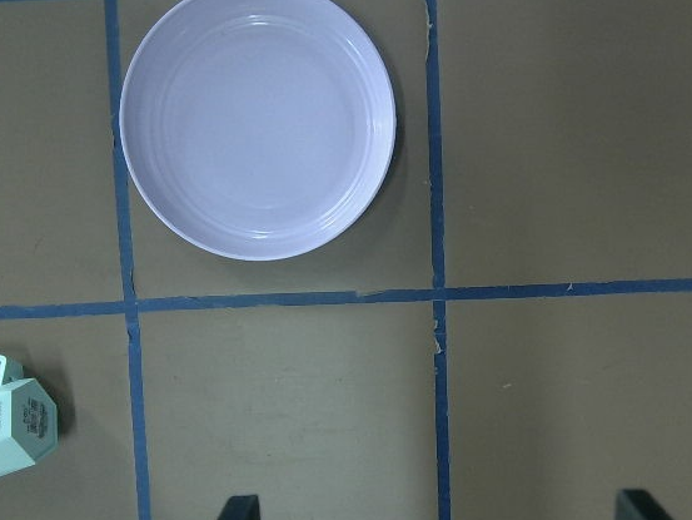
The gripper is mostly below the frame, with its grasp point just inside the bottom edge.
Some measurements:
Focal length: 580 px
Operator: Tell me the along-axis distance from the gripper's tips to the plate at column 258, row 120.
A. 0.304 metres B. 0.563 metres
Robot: A. 0.304 metres
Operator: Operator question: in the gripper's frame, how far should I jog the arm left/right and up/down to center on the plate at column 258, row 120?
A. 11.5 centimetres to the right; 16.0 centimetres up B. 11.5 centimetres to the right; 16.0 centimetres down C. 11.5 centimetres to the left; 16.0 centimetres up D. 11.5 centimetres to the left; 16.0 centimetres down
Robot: C. 11.5 centimetres to the left; 16.0 centimetres up
